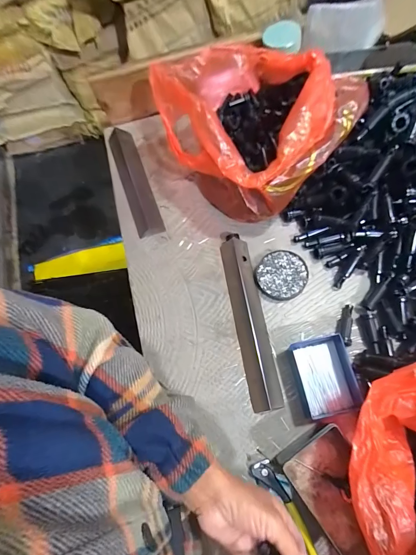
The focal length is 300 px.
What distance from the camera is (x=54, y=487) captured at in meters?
0.17

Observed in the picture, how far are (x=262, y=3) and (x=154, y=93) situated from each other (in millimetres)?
1244

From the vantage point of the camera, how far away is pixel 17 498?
147mm

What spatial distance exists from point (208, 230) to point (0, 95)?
1.78m

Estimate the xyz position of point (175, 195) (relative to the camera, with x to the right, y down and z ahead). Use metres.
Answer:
(-0.061, -0.153, 0.621)

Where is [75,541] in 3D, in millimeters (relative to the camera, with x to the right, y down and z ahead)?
(-72, 143, 150)

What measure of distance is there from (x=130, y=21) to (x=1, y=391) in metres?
1.60

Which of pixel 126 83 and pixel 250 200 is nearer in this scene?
pixel 250 200

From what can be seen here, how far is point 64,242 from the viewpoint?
1706 mm

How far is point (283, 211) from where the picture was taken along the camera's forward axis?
1.801ft

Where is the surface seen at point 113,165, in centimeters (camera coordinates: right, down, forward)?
(-19.7, -22.7, 68.3)

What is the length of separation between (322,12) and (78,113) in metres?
1.75

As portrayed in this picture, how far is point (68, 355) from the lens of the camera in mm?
279

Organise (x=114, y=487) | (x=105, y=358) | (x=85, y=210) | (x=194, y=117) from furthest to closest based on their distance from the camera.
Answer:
1. (x=85, y=210)
2. (x=194, y=117)
3. (x=105, y=358)
4. (x=114, y=487)

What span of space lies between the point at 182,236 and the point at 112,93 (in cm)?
33.3

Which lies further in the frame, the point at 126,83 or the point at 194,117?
the point at 126,83

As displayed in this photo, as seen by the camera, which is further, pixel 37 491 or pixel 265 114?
pixel 265 114

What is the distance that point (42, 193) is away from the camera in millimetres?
2049

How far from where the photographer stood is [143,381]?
1.029 feet

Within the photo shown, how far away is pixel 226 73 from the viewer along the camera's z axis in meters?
0.61

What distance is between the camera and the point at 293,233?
553 mm

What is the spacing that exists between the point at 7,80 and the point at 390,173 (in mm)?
1941

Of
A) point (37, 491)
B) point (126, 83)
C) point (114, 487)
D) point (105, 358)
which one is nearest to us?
point (37, 491)
